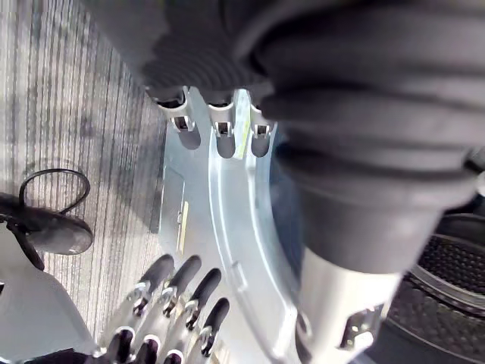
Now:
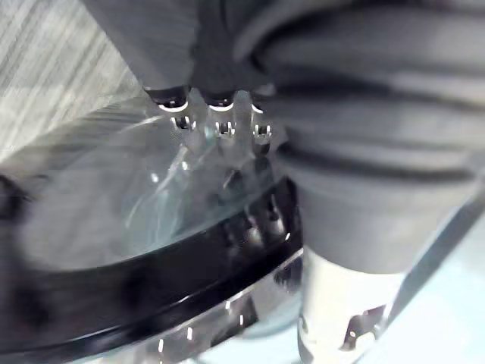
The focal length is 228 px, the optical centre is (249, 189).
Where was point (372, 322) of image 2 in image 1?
on the gripper
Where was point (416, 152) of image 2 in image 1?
on the gripper
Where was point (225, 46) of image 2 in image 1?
on the gripper
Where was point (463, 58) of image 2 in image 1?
on the gripper
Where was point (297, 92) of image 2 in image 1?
on the gripper
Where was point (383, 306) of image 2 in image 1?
on the gripper
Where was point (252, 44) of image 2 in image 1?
on the gripper
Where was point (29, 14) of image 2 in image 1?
out of view
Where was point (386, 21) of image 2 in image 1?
on the gripper
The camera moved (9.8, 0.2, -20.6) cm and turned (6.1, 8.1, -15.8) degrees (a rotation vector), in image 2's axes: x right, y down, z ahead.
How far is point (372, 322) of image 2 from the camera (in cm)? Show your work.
In image 1: it moves with the camera, so can't triangulate
Depth by eye ≈ 6.3 cm
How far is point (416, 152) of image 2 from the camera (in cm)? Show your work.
In image 1: it moves with the camera, so can't triangulate
Depth by eye ≈ 4.5 cm
